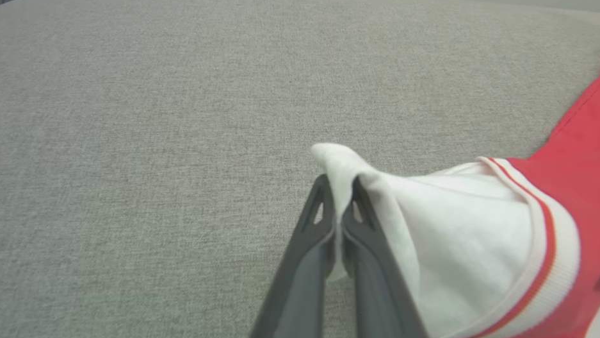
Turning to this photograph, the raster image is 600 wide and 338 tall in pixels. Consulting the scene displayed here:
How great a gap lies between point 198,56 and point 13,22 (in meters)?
0.214

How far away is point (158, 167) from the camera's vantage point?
0.186 metres

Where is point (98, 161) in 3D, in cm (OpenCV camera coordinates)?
(-11.7, -0.5, 18.9)

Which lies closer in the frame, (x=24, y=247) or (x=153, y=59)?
(x=24, y=247)

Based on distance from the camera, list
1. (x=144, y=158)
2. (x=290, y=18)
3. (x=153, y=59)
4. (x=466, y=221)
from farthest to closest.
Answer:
(x=290, y=18), (x=153, y=59), (x=144, y=158), (x=466, y=221)

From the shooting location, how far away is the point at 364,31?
291mm

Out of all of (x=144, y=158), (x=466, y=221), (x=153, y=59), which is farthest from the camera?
(x=153, y=59)

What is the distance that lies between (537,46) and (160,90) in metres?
0.352

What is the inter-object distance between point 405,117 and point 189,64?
17.0 cm

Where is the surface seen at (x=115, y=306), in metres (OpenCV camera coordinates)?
(-0.081, 0.060, 0.143)

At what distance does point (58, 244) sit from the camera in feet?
0.521

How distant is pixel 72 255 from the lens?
15.5 centimetres

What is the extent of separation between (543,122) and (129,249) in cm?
28.0

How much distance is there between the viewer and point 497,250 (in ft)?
0.324

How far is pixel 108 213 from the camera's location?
0.554ft

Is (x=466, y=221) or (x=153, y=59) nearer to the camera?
(x=466, y=221)

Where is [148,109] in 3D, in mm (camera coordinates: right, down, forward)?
(-101, -40, 215)

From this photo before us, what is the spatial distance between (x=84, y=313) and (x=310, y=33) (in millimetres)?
259

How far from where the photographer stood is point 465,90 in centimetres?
23.5

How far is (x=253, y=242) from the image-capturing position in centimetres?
15.9

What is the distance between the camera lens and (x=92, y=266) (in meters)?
0.153

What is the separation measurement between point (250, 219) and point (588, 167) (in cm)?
20.6
